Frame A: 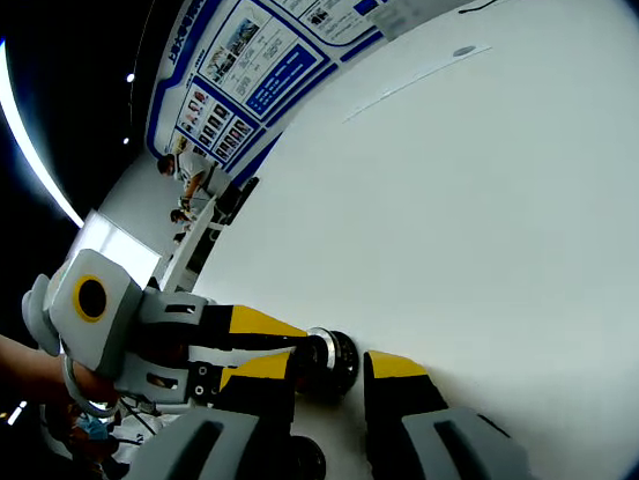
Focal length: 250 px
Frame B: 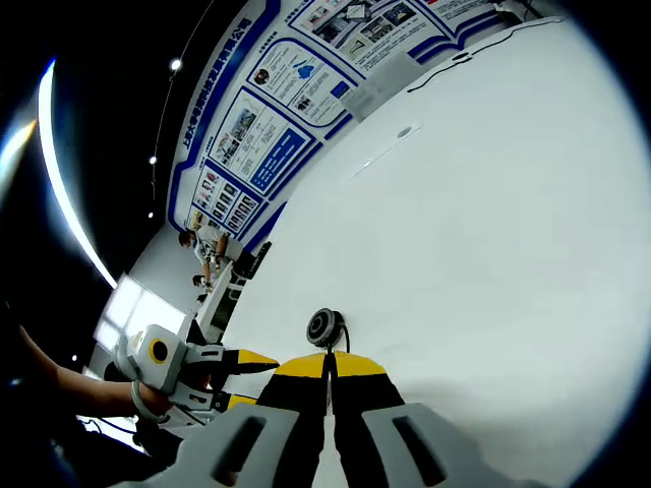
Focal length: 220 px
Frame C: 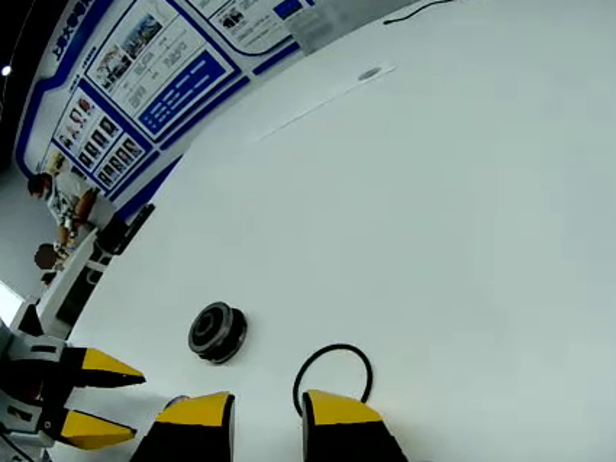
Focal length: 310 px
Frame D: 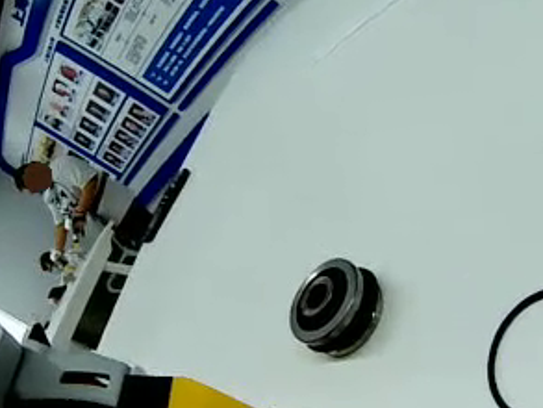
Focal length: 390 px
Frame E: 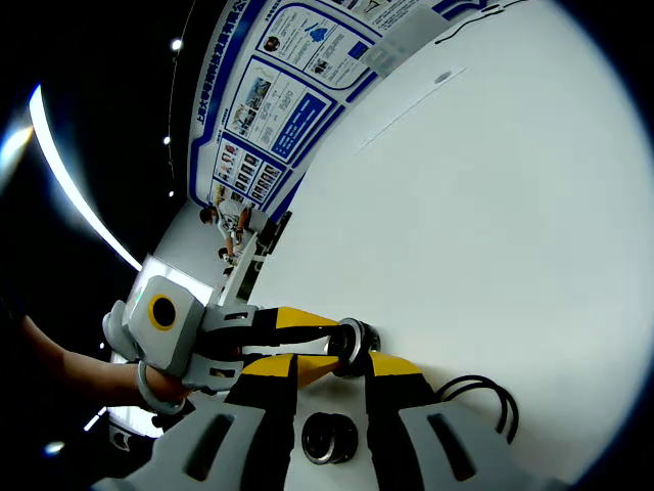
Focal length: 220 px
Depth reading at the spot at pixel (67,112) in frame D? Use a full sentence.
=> The estimated depth of the spot at pixel (67,112) in frame D from the camera is 3.12 m.
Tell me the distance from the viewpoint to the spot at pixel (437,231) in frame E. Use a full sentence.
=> The camera is separated from the spot at pixel (437,231) in frame E by 0.14 m.
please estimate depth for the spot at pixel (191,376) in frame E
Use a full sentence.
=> Seen from the camera, the spot at pixel (191,376) in frame E lies at a depth of 0.12 m.
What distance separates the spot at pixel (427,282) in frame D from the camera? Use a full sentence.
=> Looking through the camera, the spot at pixel (427,282) in frame D is about 0.15 m away.
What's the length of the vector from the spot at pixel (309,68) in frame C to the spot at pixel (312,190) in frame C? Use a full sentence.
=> The distance separating the spot at pixel (309,68) in frame C and the spot at pixel (312,190) in frame C is roughly 0.60 m.
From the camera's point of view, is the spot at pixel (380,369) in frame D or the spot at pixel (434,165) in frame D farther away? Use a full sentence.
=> Between the spot at pixel (434,165) in frame D and the spot at pixel (380,369) in frame D, the object deeper in the scene is the spot at pixel (434,165) in frame D.
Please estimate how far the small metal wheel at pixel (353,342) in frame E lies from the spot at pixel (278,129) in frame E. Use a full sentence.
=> A straight line from the small metal wheel at pixel (353,342) in frame E to the spot at pixel (278,129) in frame E would be 2.68 m long.
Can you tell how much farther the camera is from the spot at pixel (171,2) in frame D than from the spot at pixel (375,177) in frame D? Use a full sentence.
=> The front-to-back separation from the spot at pixel (375,177) in frame D back to the spot at pixel (171,2) in frame D is 1.97 m.
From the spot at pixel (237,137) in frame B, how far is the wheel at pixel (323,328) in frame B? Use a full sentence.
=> The distance separating the spot at pixel (237,137) in frame B and the wheel at pixel (323,328) in frame B is roughly 2.69 m.
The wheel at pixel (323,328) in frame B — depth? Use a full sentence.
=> Looking through the camera, the wheel at pixel (323,328) in frame B is about 0.21 m away.
